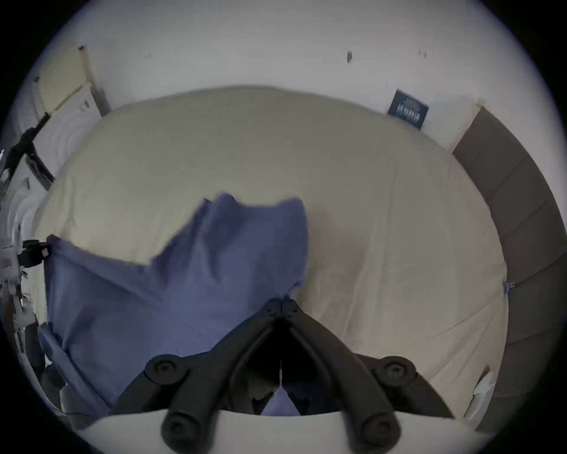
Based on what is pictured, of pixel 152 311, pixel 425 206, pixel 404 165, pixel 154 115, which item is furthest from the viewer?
pixel 154 115

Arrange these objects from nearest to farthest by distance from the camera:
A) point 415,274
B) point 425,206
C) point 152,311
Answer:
point 152,311 < point 415,274 < point 425,206

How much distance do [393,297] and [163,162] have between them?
18.21 inches

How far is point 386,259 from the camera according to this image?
0.685 ft

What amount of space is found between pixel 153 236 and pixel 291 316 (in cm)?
23.0

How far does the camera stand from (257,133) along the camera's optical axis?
0.318m

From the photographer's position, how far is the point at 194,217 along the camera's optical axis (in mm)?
203

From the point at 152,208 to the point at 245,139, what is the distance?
21.9cm

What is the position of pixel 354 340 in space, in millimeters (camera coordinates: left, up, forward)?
(-85, -136, 162)

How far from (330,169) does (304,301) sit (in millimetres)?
221

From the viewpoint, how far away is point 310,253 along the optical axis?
0.208m

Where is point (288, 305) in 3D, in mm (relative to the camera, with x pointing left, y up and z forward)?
(-3, -49, 99)

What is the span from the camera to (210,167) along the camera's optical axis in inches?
10.41

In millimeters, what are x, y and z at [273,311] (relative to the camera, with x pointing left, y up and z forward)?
(6, -50, 92)

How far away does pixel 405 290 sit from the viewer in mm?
189

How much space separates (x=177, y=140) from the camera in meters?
0.301

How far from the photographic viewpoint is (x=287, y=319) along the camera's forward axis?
3.20 inches

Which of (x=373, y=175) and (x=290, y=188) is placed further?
(x=373, y=175)

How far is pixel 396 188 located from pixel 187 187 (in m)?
0.379

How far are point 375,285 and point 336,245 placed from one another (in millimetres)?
77

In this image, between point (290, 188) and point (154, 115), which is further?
point (154, 115)

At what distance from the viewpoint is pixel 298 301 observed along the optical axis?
0.181m

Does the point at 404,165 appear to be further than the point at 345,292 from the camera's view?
Yes
